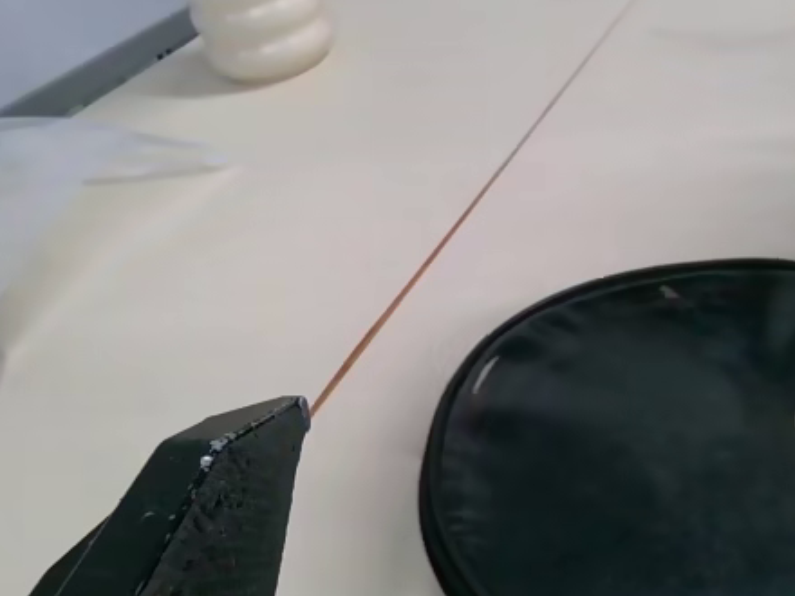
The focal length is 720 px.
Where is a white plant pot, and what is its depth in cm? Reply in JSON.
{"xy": [261, 22], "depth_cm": 48.9}
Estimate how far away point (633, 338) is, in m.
0.243
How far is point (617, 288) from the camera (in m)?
0.258
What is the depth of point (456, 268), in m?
0.317
